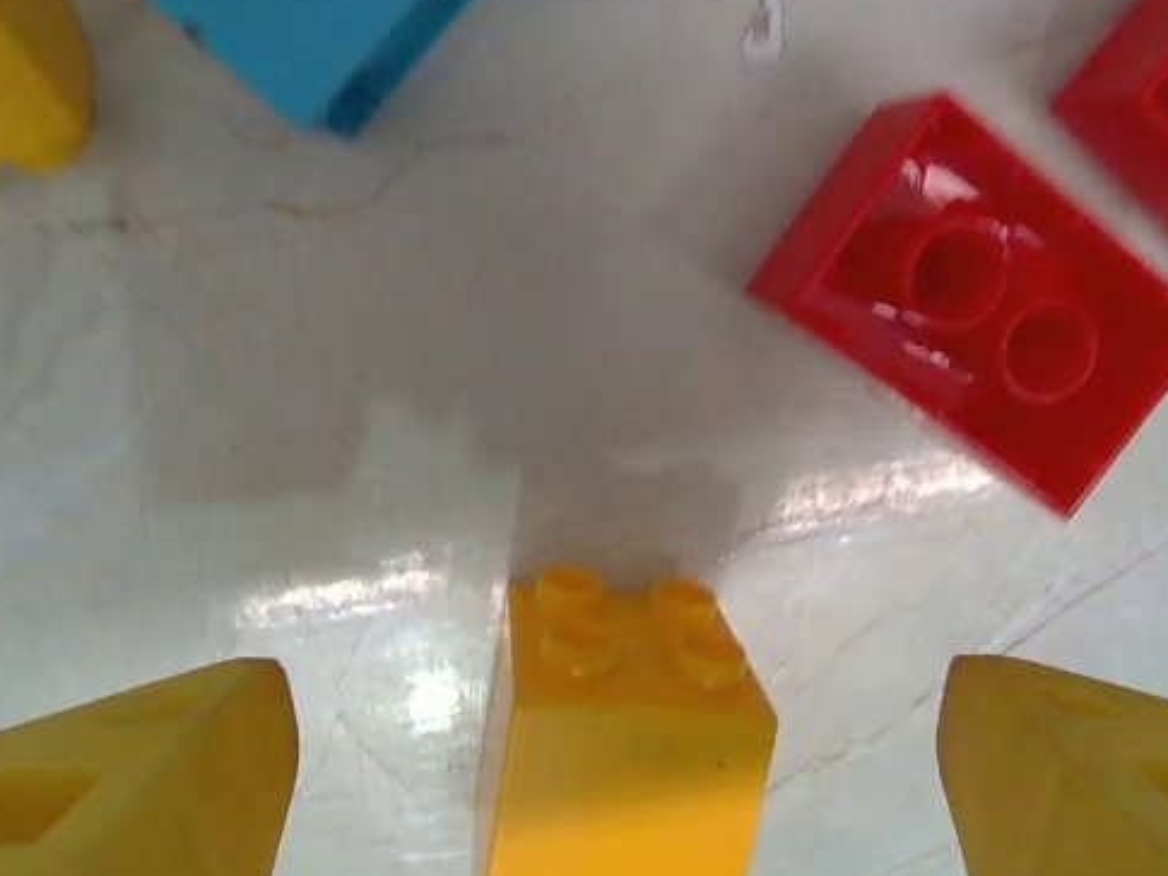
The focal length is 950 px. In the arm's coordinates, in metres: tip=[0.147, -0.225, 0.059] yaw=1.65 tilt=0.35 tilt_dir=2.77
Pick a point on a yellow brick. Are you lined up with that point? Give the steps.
Yellow brick: pixel (627, 795)
Going straight down, the gripper lands at: (583, 610)
Error right in the image ≈ 0.003 m
Error up in the image ≈ -0.019 m
Image right, in the arm's axes = (cos(yaw), sin(yaw)) = (cos(1.65), sin(1.65)) = (-0.079, 0.997)
Image up, in the arm's axes = (-sin(yaw), cos(yaw)) = (-0.997, -0.079)
Move = error right * image right + error up * image up = 0.003 * (-0.079, 0.997) + (-0.019) * (-0.997, -0.079) = (0.019, 0.004) m
New position = tip + move = (0.147, -0.225) + (0.019, 0.004) = (0.166, -0.221) m
Length of the move = sqrt(0.019^2 + 0.004^2) = 0.019 m
Lined up (within 0.02 m)? 0.019 < 0.02, so yes
